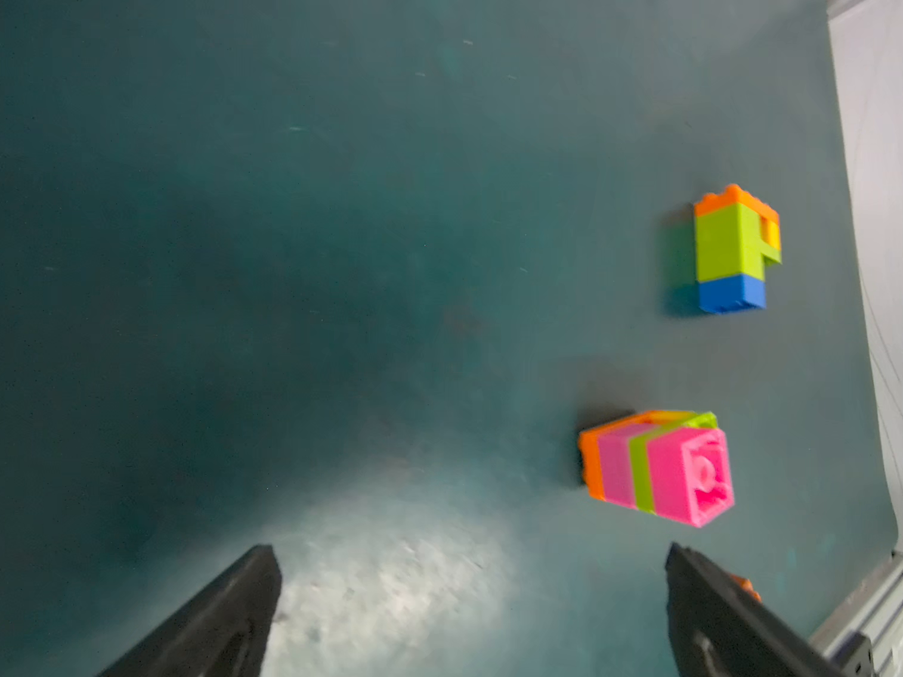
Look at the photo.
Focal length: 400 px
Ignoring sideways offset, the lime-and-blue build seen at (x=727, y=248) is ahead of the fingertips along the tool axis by 21.1 centimetres.
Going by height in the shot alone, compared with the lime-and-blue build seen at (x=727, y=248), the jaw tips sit lower.
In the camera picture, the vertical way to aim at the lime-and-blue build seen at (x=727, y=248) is up.
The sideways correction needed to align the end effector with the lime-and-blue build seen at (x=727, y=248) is 17.3 centimetres right.
